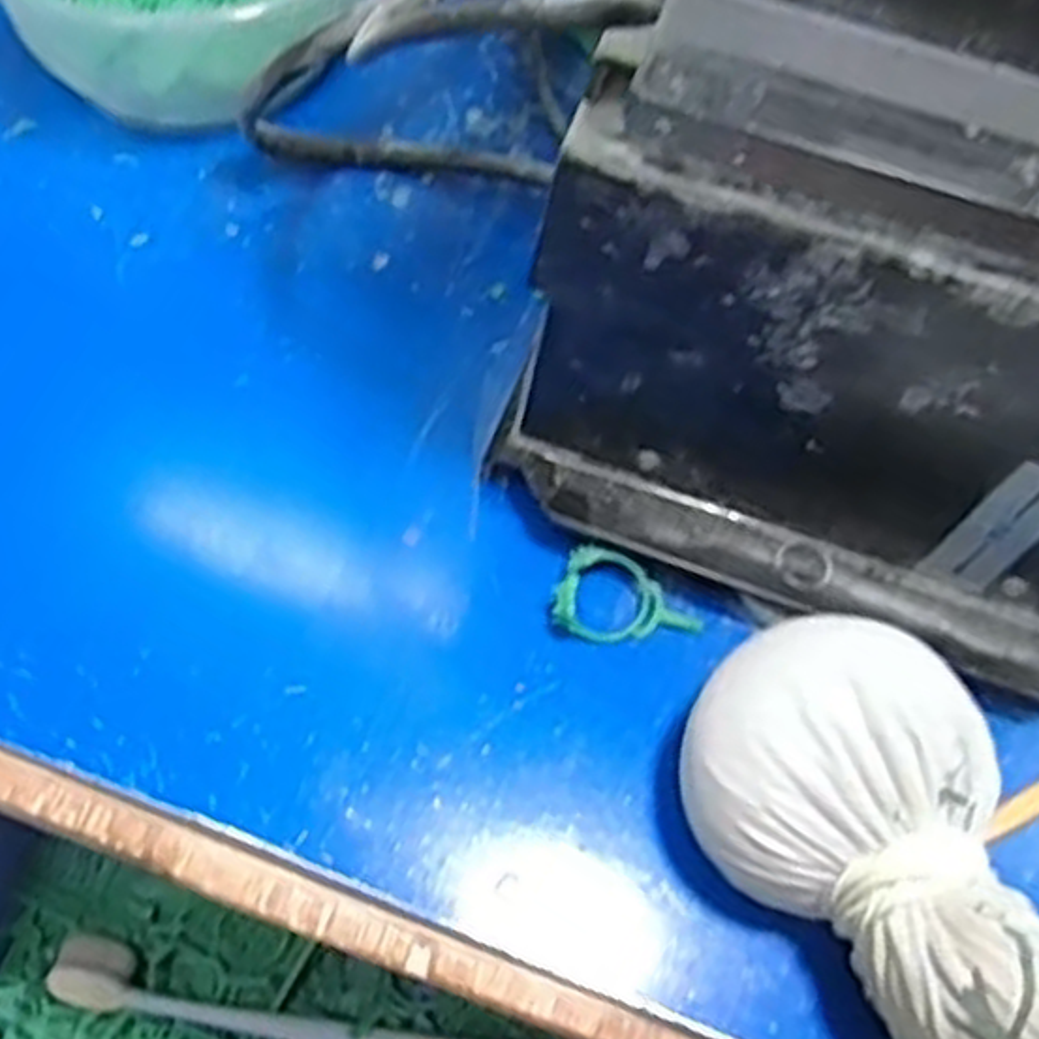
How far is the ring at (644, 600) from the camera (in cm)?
29.3
